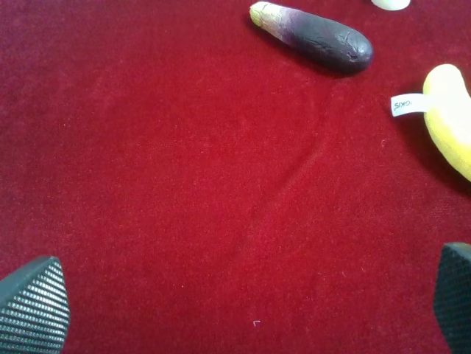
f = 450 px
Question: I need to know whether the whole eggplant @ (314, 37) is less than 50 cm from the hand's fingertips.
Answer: Yep.

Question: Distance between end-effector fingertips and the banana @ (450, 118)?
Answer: About 0.373 m.

